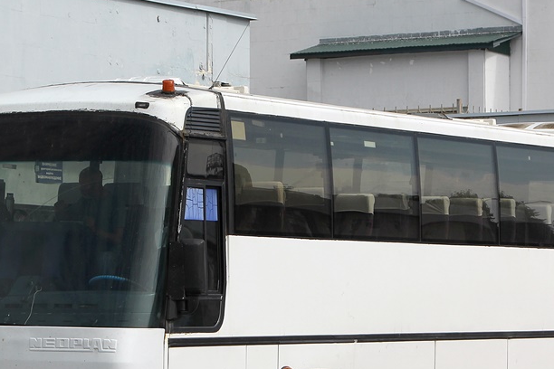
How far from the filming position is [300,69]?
44206 millimetres

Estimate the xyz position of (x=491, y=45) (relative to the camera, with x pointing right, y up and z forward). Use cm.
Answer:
(538, 348, 4042)

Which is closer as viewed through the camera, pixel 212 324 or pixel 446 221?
pixel 212 324

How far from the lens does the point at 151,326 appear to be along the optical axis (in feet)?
39.1

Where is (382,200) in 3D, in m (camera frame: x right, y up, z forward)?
(0.95, -0.14, 14.49)

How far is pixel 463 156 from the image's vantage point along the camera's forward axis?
51.1 feet

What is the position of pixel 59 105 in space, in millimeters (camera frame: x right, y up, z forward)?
(-1720, 626, 12773)

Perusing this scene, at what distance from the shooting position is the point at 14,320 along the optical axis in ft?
39.8

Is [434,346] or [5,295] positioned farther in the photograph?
[434,346]

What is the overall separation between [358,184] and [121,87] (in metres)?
2.47

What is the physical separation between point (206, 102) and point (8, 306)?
2.24 m

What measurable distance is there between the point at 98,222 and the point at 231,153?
1.35 metres

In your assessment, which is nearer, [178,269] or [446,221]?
[178,269]

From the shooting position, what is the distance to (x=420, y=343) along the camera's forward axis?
14.9 meters

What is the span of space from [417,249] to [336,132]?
150 centimetres

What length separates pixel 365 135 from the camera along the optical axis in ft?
47.4

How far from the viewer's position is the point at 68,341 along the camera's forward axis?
1185cm

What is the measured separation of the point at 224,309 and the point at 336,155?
2.06 metres

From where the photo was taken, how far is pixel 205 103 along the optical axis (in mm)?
12811

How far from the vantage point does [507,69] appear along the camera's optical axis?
4104cm

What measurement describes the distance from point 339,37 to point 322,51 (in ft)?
3.82
